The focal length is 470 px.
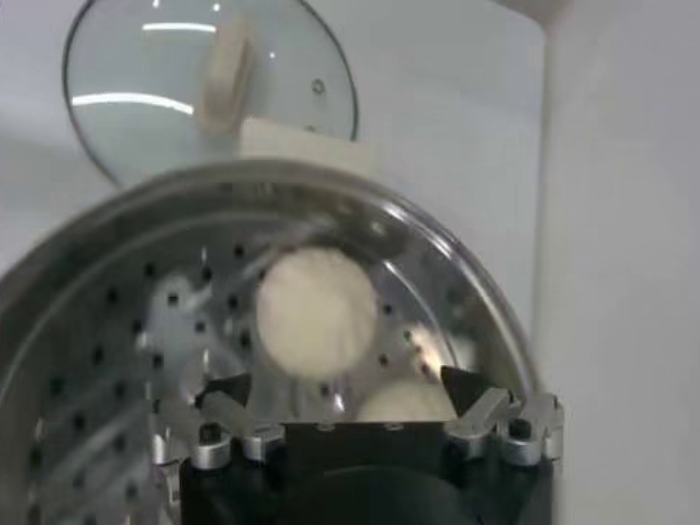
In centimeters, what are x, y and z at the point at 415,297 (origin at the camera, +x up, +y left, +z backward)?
(-2.2, -4.2, -30.3)

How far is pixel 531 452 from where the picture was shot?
5.67 inches

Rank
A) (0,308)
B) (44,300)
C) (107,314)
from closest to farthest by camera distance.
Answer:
1. (0,308)
2. (44,300)
3. (107,314)

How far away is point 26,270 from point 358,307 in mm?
163

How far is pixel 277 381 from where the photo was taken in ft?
0.92

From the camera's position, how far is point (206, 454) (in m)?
0.14

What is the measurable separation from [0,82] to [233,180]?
33.5 cm

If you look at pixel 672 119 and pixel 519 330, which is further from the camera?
pixel 672 119

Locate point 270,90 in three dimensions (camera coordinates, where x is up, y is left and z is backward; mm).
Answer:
(178, 83, -487)

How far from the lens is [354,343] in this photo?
0.27 metres

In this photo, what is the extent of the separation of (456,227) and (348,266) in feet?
0.92

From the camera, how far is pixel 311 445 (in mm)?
149

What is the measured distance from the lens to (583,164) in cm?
54.5

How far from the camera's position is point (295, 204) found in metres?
0.27

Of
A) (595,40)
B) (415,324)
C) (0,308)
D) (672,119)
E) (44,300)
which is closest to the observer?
(0,308)

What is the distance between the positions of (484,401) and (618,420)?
13.12 inches

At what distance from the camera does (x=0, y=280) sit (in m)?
0.18

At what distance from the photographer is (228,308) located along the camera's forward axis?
0.28 meters

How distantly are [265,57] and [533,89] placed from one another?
1.137ft

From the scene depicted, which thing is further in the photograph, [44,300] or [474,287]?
[474,287]

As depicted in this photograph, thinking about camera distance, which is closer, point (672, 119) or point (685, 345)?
point (685, 345)

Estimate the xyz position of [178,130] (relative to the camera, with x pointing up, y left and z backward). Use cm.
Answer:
(12.7, 16.5, -44.5)

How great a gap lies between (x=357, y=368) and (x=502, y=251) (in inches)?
12.23
